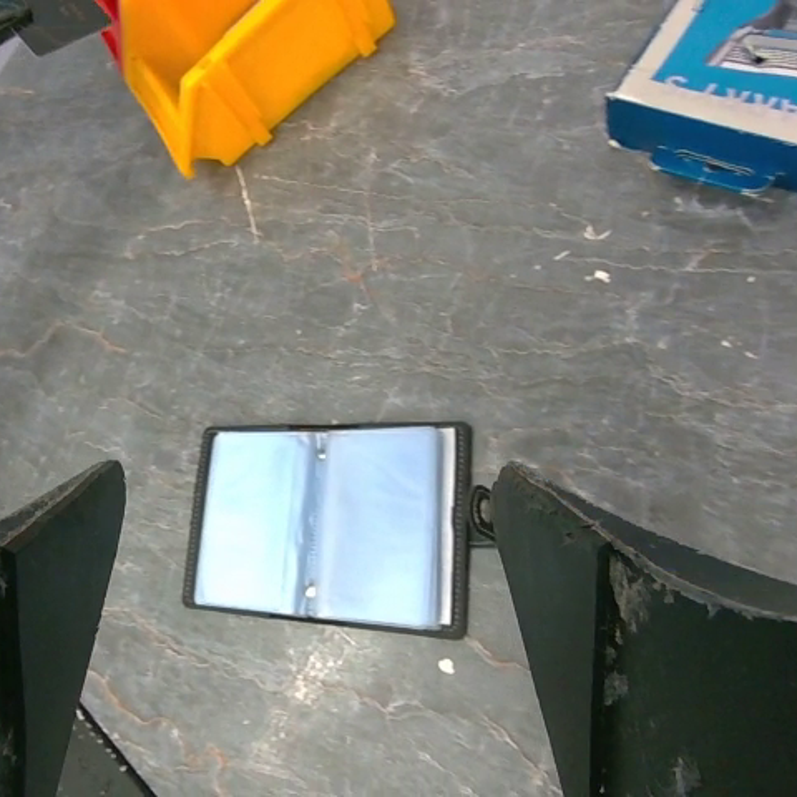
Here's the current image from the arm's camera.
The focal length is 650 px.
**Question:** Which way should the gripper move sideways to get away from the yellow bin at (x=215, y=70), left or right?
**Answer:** right

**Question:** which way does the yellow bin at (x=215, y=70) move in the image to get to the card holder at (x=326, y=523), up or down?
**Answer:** down

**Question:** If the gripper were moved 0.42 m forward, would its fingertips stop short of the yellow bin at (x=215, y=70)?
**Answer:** no

